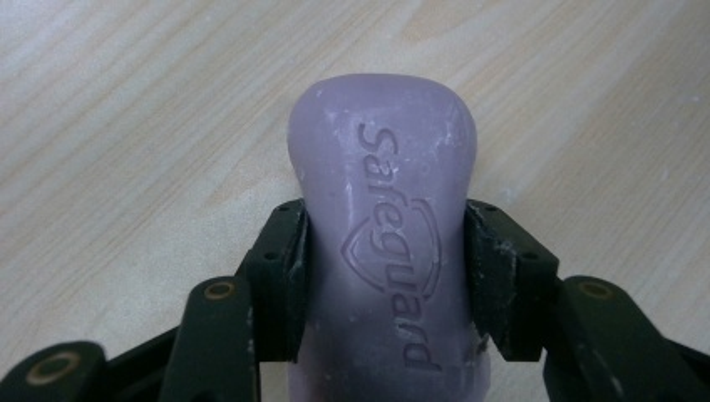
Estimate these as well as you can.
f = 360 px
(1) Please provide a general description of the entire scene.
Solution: A black two-fingered gripper holds a purple bar of soap embossed with the word "Safeguard". Beneath it is a pale surface with a wood-grain pattern. No other objects are plainly visible.
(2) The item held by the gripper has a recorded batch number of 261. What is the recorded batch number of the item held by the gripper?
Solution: 261
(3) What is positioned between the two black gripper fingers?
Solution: A purple bar of soap
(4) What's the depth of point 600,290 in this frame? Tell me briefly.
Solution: About 6.5 centimeters.
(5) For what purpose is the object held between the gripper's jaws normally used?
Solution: It is normally used with water for washing the hands and body.
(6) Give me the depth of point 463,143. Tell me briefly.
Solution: 8.2 centimeters.
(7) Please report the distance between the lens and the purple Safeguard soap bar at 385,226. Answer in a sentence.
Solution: It's about 7.5 centimeters away.
